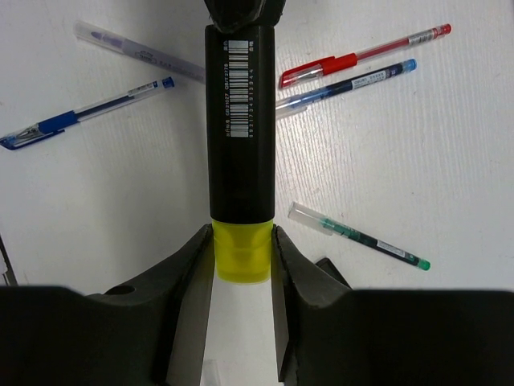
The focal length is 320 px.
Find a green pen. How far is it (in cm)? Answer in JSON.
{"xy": [300, 213], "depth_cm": 28.2}
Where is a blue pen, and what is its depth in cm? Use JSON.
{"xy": [52, 126], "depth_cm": 25.4}
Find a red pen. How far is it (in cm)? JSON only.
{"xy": [318, 68], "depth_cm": 25.9}
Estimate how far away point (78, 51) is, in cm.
25.0
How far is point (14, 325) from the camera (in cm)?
3.2
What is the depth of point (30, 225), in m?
0.27
